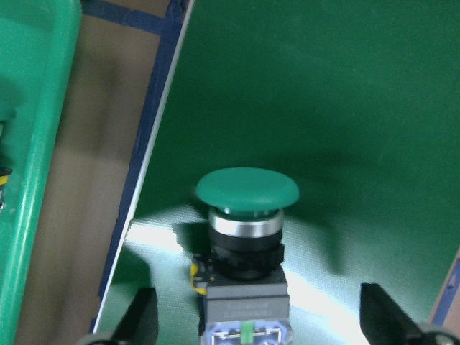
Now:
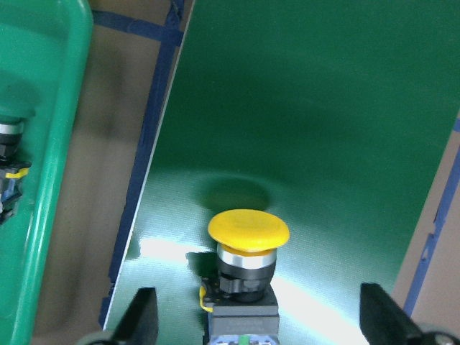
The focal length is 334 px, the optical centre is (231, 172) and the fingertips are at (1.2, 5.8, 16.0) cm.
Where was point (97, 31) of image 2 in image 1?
[88, 22]
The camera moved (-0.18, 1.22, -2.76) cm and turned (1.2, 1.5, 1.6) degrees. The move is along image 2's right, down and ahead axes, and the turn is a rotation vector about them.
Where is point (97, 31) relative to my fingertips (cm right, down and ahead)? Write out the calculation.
In image 1: (88, 22)
Lens distortion: small
Without the rotation = (88, 22) rotated by (-1.2, -1.5, -1.6) degrees = (75, 33)
Disparity in x = 75 - 97 = -22 px
Pixels from centre = 75 - 231 = -156 px
Depth = (focal length * move right - pixels from centre * move ahead) / disparity = (334 * (-0.18) - (-156) * (-2.76)) / (-22) = (-60.12 - 430.56) / (-22) = -490.68 / (-22) = 22.3 cm
Right of the camera = (x - centre x) * depth / focal length = (97 - 231) * 22.3 / 334 = -8.9 cm
Down from the camera = (y - centre y) * depth / focal length = (31 - 172) * 22.3 / 334 = -9.4 cm
Offset = (right, down, depth) - fingertips = (-8.9, -9.4, 22.3) - (1.2, 5.8, 16.0) = (-10.1, -15.2, 6.3) cm
Between the fingers? no
